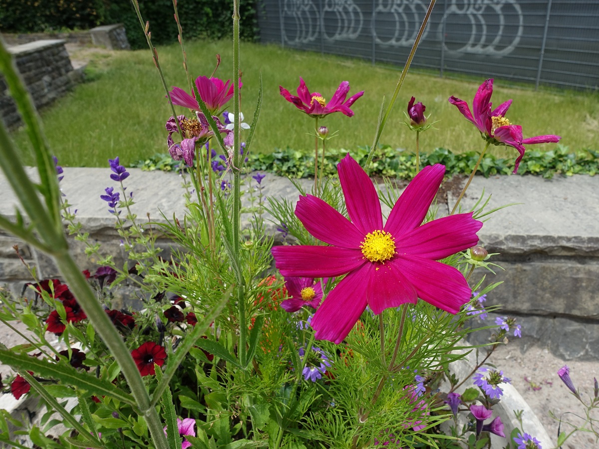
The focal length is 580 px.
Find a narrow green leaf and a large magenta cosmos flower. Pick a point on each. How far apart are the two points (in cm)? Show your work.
Narrow green leaf: pixel (188, 345), depth ≈ 17.3 cm
Large magenta cosmos flower: pixel (380, 251), depth ≈ 23.8 cm
Gap in the image plane ≈ 7.0 cm
Depth gap = 23.8 − 17.3 = 6.5 cm
Straight-line distance = √(gap in the image plane² + depth gap²) = √(7.0² + 6.5²) = 9.6 cm
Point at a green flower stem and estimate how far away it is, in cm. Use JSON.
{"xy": [316, 158], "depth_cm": 35.9}
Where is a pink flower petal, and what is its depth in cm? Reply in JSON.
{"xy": [316, 260], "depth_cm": 23.0}
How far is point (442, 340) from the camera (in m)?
0.27
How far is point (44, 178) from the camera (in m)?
0.14
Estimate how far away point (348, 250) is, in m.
0.24
